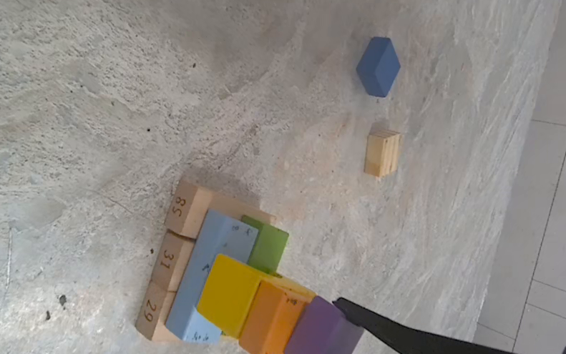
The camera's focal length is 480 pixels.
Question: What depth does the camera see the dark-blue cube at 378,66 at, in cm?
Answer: That's 35.7 centimeters.

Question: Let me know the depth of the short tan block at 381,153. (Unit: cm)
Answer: I'd say 39.6 centimeters.

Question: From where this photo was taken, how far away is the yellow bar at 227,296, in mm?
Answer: About 227 millimeters.

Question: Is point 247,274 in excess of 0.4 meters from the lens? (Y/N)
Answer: N

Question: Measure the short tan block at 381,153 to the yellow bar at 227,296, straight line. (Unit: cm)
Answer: Estimated: 20.9 centimeters.

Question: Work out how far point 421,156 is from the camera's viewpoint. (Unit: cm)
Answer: 49.8 centimeters.

